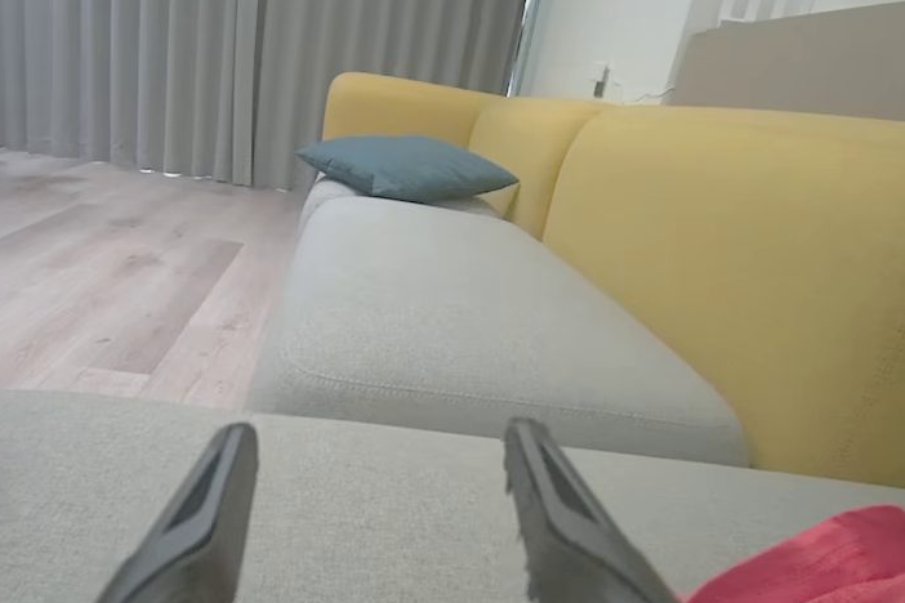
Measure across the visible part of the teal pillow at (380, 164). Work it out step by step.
Physical size ≈ 65.0 cm
Opposite edges: (298, 152), (516, 184)
Apparent size = √((516 − 298)² + (184 − 152)²) = 220 px
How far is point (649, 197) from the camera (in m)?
1.106
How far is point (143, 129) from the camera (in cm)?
347.8
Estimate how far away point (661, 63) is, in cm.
175.4
